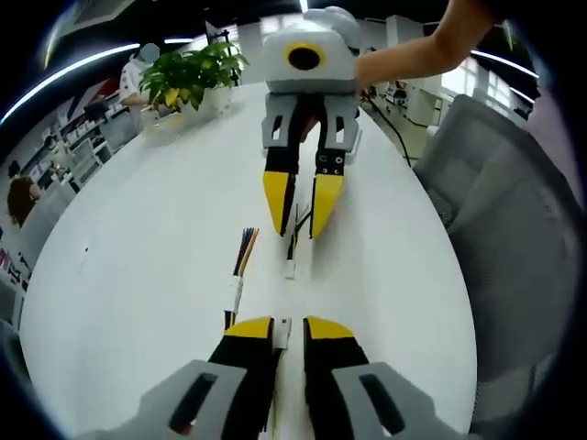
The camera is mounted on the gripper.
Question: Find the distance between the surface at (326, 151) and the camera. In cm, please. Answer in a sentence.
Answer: Relative to the camera, the surface at (326, 151) sits at a depth of 13.8 cm.

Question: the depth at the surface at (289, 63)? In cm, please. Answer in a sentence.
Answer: The estimated depth of the surface at (289, 63) from the camera is 10.9 cm.

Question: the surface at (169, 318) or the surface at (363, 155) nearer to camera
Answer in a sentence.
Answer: Of the surface at (169, 318) and the surface at (363, 155), the one in front from the camera's view is the surface at (169, 318).

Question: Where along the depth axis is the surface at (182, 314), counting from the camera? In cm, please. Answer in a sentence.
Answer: The surface at (182, 314) appears at a camera distance of 15.0 cm.

